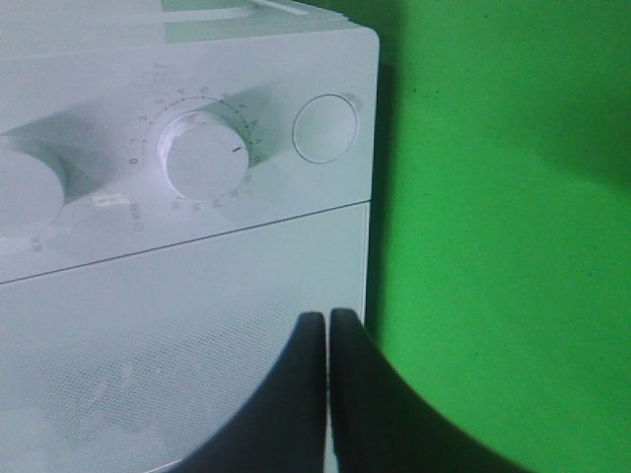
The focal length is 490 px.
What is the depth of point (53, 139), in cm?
19.9
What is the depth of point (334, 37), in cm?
22.5
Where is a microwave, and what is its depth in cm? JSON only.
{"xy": [187, 140], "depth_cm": 20.3}
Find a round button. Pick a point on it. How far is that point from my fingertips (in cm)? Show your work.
Where the fingertips would meet: at (317, 347), depth ≈ 12.0 cm
Round button: at (325, 127), depth ≈ 24.2 cm
Ahead = object depth - fingertip depth = 24.2 - 12.0 = 12.2 cm
Right of the fingertips ≈ 0.5 cm
Down from the fingertips ≈ -7.6 cm
Distance = √(ahead² + right² + down²) = √(12.2² + 0.5² + (-7.6)²) = 14.4 cm
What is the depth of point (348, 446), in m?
0.068
